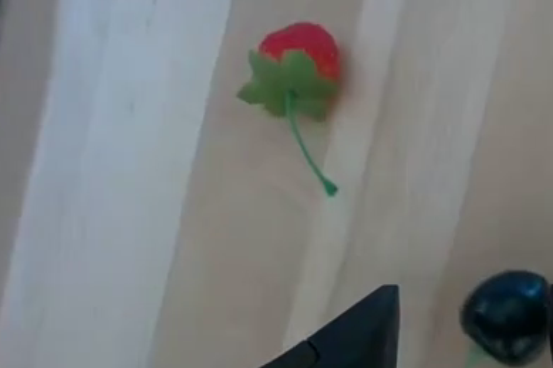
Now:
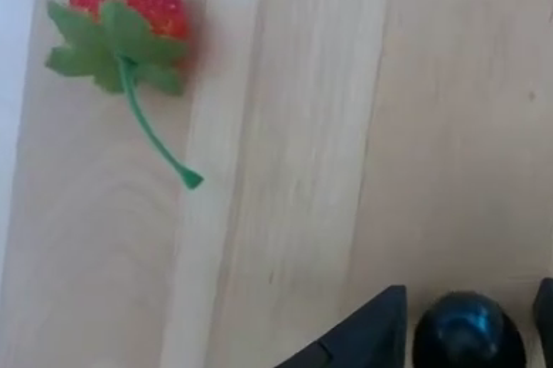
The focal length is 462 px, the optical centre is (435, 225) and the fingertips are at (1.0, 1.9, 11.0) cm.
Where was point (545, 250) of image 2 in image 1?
out of view
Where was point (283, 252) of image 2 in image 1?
[393, 252]
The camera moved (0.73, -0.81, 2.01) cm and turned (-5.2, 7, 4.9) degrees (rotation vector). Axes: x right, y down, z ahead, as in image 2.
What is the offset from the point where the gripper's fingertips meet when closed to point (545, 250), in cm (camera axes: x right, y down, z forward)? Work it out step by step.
Same point in image 1: out of view, so can't triangulate
Depth by eye ~ 9.6 cm
Right of the camera = (x - centre x) * depth / focal length = (545 - 435) * 9.6 / 462 = 2.3 cm
Down from the camera = (y - centre y) * depth / focal length = (250 - 225) * 9.6 / 462 = 0.5 cm
Offset = (right, down, depth) - fingertips = (2.3, 0.5, 9.6) - (1.0, 1.9, 11.0) = (1.3, -1.4, -1.4) cm
Between the fingers? maybe
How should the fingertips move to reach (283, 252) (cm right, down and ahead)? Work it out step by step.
Same point in image 1: (393, 252)
Lens distortion: small
Without the rotation = (393, 252) rotated by (5.2, -7, -4.9) degrees = (336, 216)
Shift in x = 336 - 283 = 53 px
Pixels from centre = 336 - 435 = -99 px
Depth = (focal length * move right - pixels from centre * move ahead) / shift = (462 * 0.73 - (-99) * 2.01) / 53 = (337.26 - (-198.99)) / 53 = 536.25 / 53 = 10.1 cm
Right of the camera = (x - centre x) * depth / focal length = (283 - 435) * 10.1 / 462 = -3.3 cm
Down from the camera = (y - centre y) * depth / focal length = (252 - 225) * 10.1 / 462 = 0.6 cm
Offset = (right, down, depth) - fingertips = (-3.3, 0.6, 10.1) - (1.0, 1.9, 11.0) = (-4.3, -1.3, -0.9) cm
Between the fingers? maybe
